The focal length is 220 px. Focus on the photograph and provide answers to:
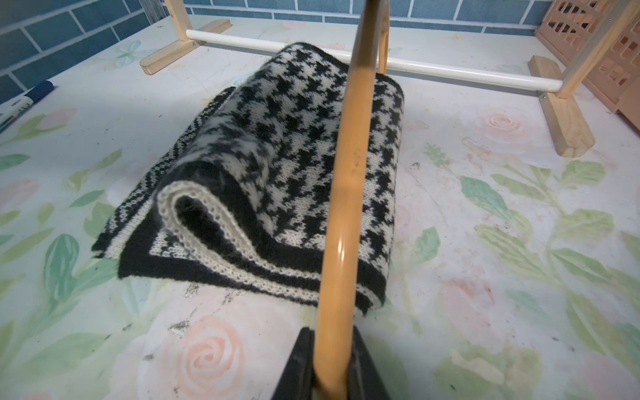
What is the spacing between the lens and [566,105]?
11.14 inches

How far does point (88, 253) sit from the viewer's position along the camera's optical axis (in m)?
0.183

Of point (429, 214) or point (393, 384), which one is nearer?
point (393, 384)

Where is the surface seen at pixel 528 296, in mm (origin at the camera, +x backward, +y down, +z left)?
(-160, 59, -147)

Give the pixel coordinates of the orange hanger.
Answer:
(349, 172)

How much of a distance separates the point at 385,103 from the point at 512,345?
0.189 m

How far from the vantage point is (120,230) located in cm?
18.9

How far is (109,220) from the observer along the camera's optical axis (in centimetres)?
20.0

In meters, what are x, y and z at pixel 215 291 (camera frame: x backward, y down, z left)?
(-0.164, 0.057, 0.078)

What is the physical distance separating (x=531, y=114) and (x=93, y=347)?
486 millimetres

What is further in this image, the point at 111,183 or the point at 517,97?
the point at 517,97

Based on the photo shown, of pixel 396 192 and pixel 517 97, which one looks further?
pixel 517 97

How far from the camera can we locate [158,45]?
44.9 cm

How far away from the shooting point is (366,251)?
129 mm

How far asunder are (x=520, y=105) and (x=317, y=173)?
1.024 ft

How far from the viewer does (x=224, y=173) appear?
0.394 ft

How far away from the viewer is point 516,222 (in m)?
0.196

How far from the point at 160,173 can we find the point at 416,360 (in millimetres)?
258
